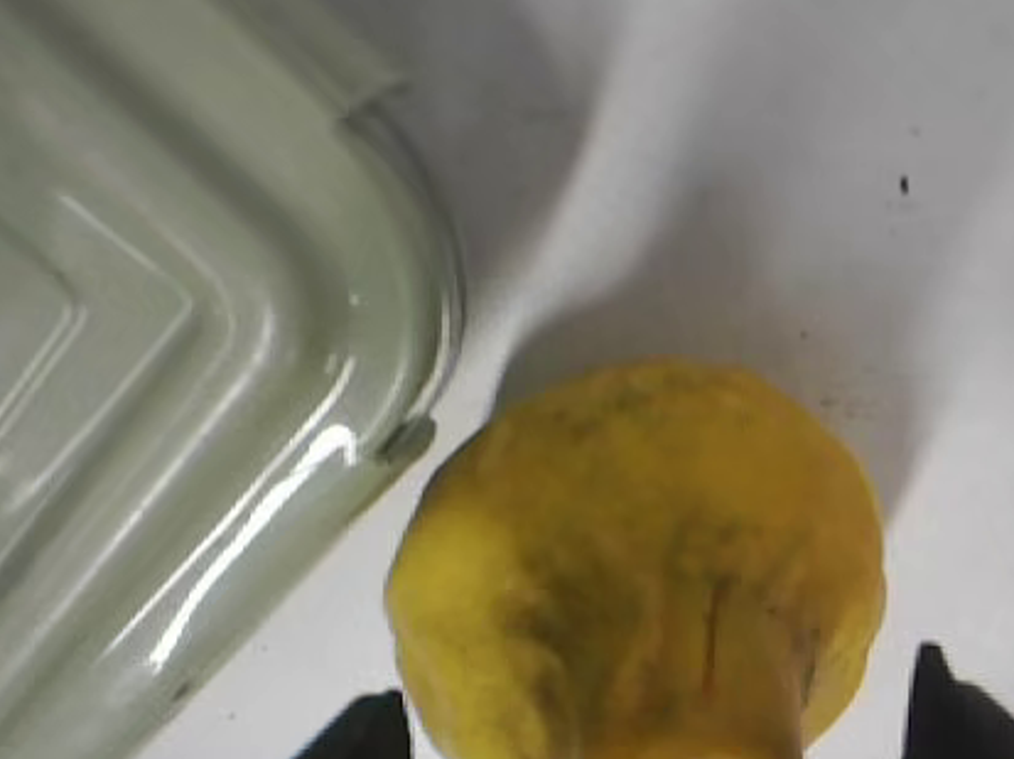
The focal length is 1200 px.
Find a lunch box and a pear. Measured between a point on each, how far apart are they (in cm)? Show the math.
Lunch box: pixel (96, 379), depth ~ 14.4 cm
Pear: pixel (612, 603), depth ~ 14.3 cm
Offset in the image plane ~ 6.7 cm
Depth offset = 14.4 - 14.3 = 0.1 cm
Straight-line distance = sqrt(offset in the image plane**2 + depth offset**2) = sqrt(6.7**2 + 0.1**2) = 6.7 cm
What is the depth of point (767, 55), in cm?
17.9
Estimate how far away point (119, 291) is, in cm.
14.0
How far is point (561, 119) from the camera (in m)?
0.19
